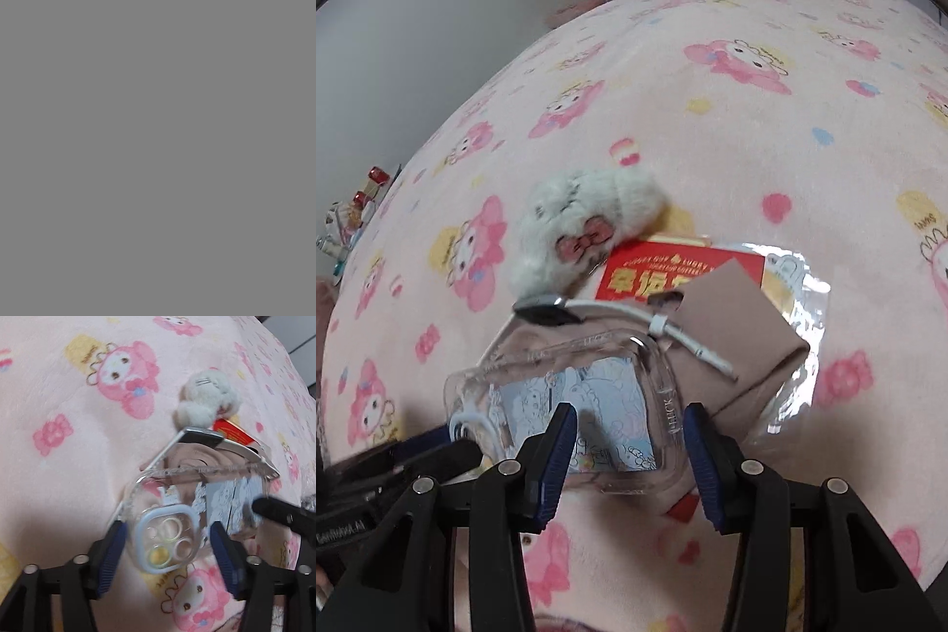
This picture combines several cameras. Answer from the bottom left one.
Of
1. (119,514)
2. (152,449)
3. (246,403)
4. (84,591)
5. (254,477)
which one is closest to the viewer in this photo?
(84,591)

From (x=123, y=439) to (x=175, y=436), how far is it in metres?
0.048

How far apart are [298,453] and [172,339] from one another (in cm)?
36.6

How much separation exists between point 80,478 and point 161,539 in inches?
2.69

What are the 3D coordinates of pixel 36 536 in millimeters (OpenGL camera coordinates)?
(-78, -39, -93)

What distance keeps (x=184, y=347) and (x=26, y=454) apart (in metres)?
0.221

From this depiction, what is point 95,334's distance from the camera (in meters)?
0.137

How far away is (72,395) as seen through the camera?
0.120 metres

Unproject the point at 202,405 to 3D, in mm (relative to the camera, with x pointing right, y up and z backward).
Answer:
(43, 66, -163)

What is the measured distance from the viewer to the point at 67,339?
120 millimetres

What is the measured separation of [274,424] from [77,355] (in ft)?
1.130

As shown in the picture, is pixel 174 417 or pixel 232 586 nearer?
pixel 232 586

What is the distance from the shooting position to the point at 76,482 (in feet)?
0.379

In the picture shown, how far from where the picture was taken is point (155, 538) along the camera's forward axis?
0.110 metres

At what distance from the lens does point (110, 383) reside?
138 millimetres

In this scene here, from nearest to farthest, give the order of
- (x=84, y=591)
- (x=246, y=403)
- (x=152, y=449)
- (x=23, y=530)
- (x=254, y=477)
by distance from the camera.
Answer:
1. (x=84, y=591)
2. (x=23, y=530)
3. (x=152, y=449)
4. (x=254, y=477)
5. (x=246, y=403)

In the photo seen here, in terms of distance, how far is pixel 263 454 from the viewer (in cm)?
20.8

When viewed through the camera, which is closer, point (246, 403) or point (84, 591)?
point (84, 591)

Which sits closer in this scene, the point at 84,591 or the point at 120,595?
the point at 84,591

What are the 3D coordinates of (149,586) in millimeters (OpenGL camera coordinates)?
(-7, -85, -119)

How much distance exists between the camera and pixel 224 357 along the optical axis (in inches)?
9.12

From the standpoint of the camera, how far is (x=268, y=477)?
189 mm

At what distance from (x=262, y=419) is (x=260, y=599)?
0.951 ft
